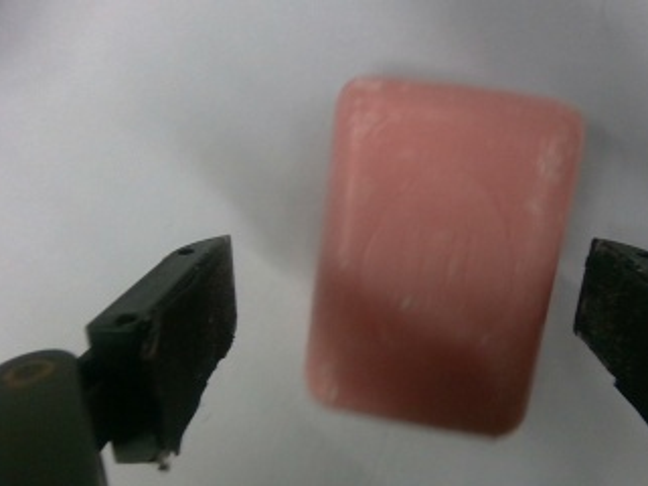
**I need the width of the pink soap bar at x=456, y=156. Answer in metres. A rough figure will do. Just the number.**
0.05

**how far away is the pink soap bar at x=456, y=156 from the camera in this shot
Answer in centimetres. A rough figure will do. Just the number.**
9

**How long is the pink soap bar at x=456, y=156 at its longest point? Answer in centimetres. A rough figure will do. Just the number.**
7

